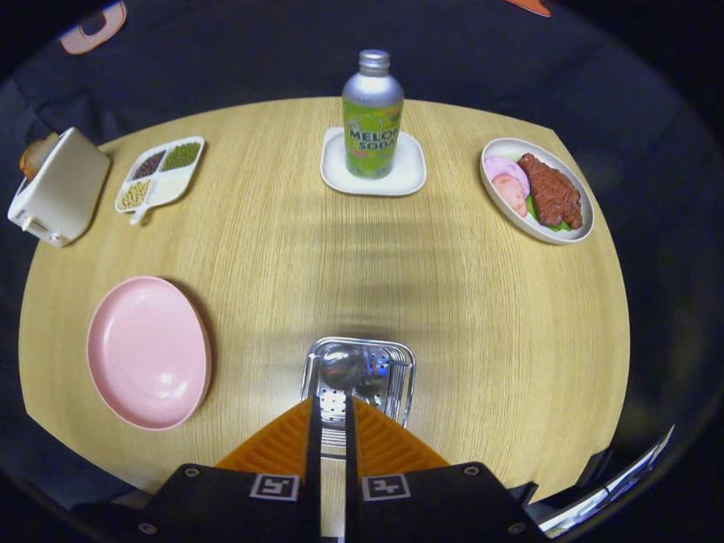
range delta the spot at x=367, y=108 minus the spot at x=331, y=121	-18 centimeters
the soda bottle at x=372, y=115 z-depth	23 centimeters
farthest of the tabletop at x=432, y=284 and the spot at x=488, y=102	the spot at x=488, y=102
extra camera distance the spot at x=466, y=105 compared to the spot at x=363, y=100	27 centimeters
